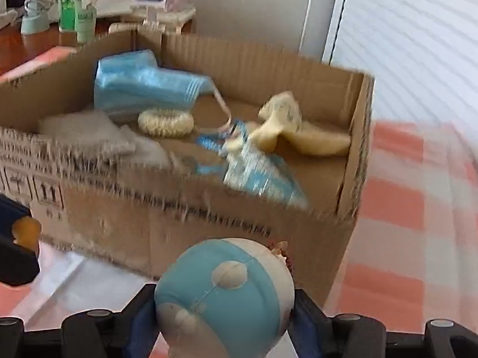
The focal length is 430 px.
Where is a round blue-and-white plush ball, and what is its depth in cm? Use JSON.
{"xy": [223, 309], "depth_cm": 11.5}
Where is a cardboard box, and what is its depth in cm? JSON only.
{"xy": [183, 207], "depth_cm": 20.3}
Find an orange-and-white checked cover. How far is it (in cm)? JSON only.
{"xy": [411, 218], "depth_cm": 31.7}
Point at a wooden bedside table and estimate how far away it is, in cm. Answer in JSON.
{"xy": [12, 48], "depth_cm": 69.1}
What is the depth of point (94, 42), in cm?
36.4
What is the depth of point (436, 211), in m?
0.33
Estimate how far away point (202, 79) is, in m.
0.34
